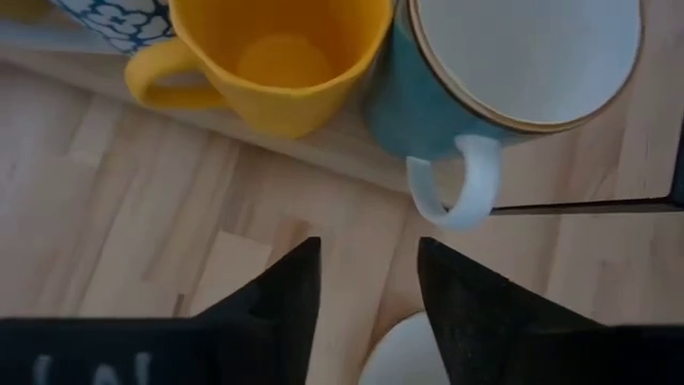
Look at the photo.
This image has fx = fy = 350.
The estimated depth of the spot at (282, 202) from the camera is 268 mm.
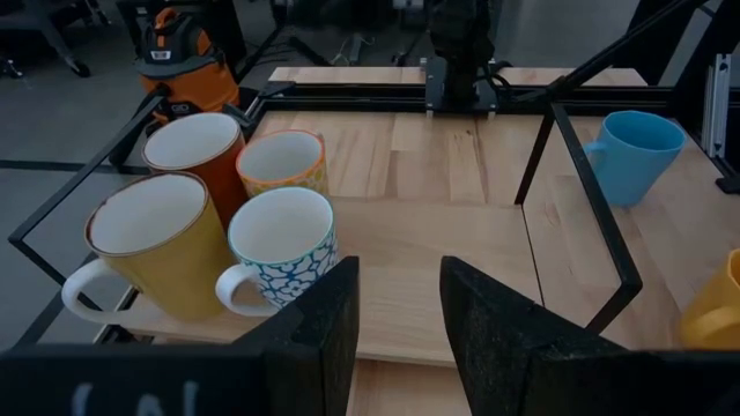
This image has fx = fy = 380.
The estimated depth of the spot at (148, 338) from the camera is 393 mm.
